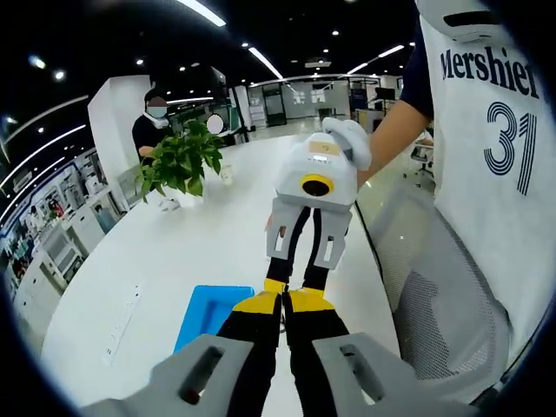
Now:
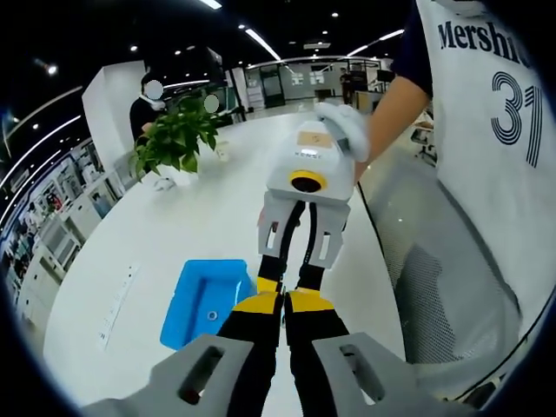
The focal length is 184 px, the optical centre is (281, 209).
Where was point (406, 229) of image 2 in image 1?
[404, 255]
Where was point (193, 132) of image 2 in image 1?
[198, 155]
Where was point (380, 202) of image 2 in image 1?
[380, 230]
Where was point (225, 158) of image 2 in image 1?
[229, 181]
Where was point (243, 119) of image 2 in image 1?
[246, 140]
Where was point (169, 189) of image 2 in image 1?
[174, 210]
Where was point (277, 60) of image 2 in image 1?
[279, 78]
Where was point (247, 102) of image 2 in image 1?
[249, 120]
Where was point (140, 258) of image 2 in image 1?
[146, 278]
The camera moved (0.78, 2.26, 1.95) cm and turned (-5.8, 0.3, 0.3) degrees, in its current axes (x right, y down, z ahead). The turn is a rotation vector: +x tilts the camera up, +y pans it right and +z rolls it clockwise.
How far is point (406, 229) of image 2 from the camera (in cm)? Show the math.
Same point in image 1: (404, 255)
Lens distortion: too large to triangulate
Depth ≈ 29.7 cm
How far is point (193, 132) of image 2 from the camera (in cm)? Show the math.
Same point in image 1: (198, 155)
Lens distortion: too large to triangulate
Depth ≈ 54.8 cm
